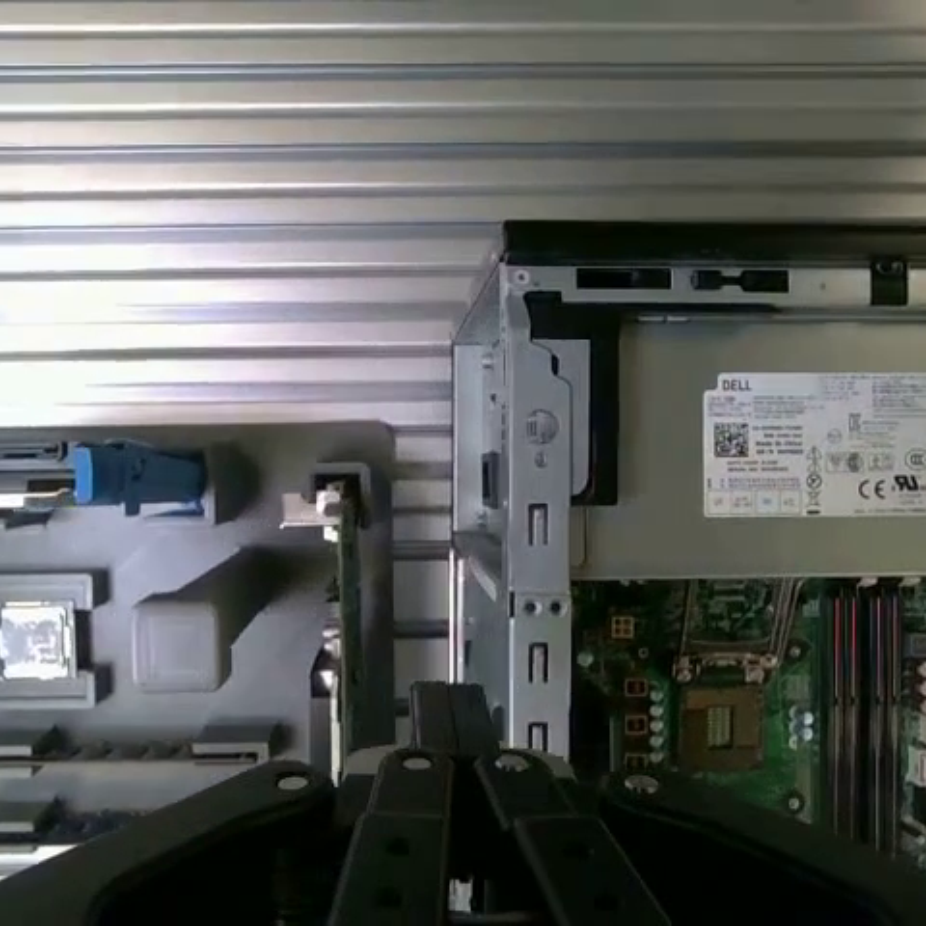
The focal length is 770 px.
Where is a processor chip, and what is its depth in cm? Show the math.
Location: (35, 637)
Opposite edges: (36, 602), (36, 680)
Span in pixels = 680 − 602 = 78 px
True span ≈ 3.7 cm
Depth = focal length × true span ÷ span in pixels = 770 × 3.7 ÷ 78 = 36.5 cm
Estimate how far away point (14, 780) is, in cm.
36.9
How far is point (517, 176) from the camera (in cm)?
37.6
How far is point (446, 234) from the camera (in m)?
0.377
